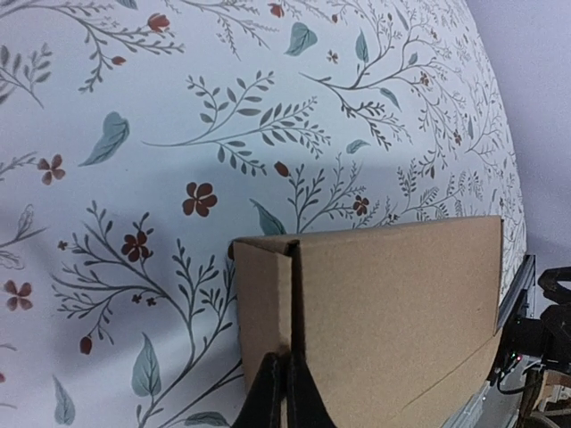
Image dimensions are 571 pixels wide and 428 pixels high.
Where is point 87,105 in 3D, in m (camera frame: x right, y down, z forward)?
(-0.085, -0.045, 0.109)

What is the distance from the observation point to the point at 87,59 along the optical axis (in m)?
0.108

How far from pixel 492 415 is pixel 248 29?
26.18 inches

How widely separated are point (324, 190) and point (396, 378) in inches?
4.31

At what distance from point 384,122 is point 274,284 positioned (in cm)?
16.7

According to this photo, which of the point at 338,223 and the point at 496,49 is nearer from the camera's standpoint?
the point at 338,223

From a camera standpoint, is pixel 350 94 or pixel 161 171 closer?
pixel 161 171

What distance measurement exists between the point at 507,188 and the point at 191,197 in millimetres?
461

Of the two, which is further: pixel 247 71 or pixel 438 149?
pixel 438 149

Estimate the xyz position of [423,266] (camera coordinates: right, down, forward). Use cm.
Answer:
(6.4, 2.6, 12.7)

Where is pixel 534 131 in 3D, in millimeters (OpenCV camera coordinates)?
(465, -144, 415)

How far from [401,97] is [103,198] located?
226 millimetres

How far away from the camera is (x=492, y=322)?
17.7cm

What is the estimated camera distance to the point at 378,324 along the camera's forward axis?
0.368ft

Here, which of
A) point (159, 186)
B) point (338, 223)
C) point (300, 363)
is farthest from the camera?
point (338, 223)

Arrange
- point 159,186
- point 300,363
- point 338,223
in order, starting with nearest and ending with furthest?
point 300,363 → point 159,186 → point 338,223

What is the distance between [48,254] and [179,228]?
60 millimetres

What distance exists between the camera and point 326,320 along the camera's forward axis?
9.9 centimetres

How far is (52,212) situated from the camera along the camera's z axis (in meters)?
0.100

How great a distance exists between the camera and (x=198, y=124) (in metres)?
0.137

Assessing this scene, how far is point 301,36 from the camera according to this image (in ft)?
0.571

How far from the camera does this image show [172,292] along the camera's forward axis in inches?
4.97

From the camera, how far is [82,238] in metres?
0.107
